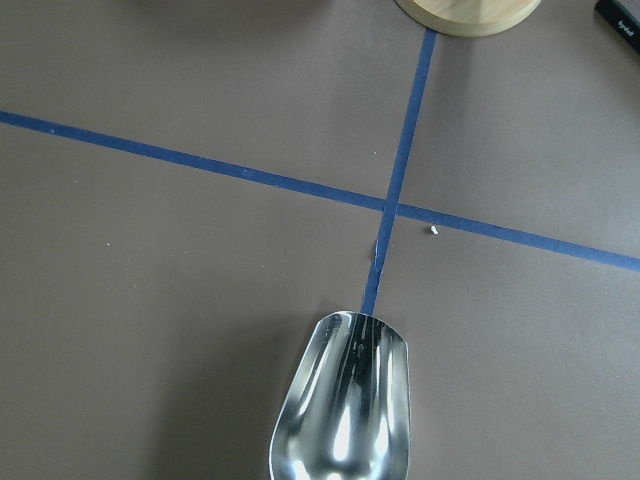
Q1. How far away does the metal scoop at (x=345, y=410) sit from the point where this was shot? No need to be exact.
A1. 13 in.

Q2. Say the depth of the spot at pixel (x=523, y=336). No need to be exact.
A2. 14 in.

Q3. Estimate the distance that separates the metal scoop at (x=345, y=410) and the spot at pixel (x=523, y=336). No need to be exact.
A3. 6 in.

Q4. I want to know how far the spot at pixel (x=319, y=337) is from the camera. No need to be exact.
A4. 14 in.

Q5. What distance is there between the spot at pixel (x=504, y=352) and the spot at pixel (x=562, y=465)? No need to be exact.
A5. 4 in.

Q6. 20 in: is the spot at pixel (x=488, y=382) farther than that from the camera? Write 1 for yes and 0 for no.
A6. 0

